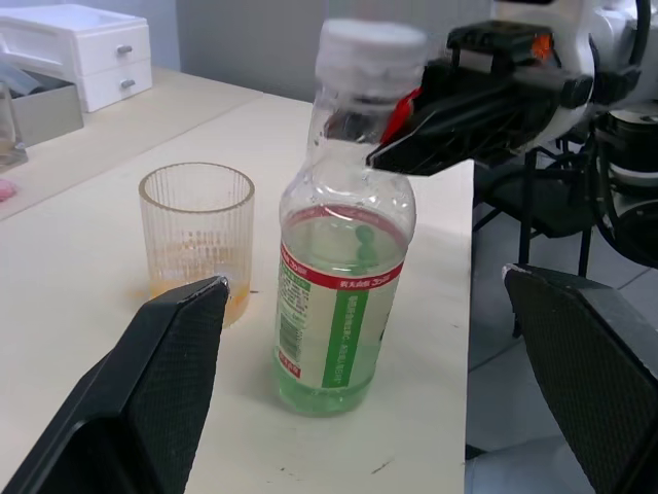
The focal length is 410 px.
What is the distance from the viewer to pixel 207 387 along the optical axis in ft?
0.270

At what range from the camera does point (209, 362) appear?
0.084 m

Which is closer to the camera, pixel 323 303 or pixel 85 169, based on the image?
pixel 323 303

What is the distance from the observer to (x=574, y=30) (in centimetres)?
17.8

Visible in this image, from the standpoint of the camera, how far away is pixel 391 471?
21.4 centimetres

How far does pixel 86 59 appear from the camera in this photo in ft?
1.719

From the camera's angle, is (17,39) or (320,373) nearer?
(320,373)

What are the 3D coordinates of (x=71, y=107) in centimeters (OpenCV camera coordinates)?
(-30.4, -16.4, 48.6)

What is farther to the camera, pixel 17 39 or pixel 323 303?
pixel 17 39

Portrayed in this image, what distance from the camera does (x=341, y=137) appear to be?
0.523 feet

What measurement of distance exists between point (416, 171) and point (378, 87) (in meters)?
0.041

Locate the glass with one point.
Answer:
[197,240]

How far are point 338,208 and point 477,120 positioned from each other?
65 mm

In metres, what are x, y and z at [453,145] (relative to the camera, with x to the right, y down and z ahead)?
(0.051, -0.039, 0.161)

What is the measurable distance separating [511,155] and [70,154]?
1.503 ft

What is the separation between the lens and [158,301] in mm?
79

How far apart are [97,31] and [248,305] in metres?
0.465

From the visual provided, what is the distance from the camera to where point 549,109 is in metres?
0.170
